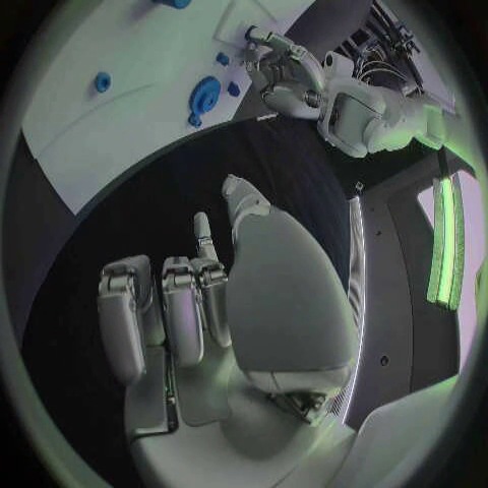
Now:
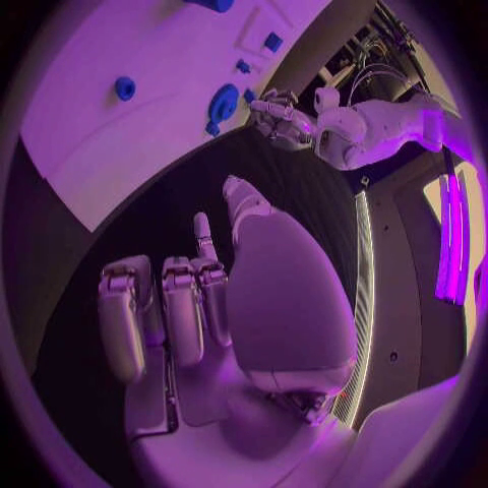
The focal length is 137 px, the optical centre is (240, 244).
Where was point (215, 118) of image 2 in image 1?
[196, 109]
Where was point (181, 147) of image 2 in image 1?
[164, 138]
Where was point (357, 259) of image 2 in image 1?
[349, 263]
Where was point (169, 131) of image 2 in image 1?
[150, 121]
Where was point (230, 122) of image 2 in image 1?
[214, 115]
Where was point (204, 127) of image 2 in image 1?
[187, 119]
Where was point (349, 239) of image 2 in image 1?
[341, 242]
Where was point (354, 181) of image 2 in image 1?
[348, 185]
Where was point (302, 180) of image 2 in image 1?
[295, 181]
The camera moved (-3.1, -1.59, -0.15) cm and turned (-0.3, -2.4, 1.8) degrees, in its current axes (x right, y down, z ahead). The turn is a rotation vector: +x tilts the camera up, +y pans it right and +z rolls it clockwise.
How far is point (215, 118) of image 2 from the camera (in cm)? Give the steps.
Match in image 1: (196, 109)
Lens distortion: too large to triangulate
Estimated depth ~ 18.8 cm
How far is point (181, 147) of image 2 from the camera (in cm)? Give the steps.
Match in image 1: (164, 138)
Lens distortion: too large to triangulate
Estimated depth ~ 19.8 cm
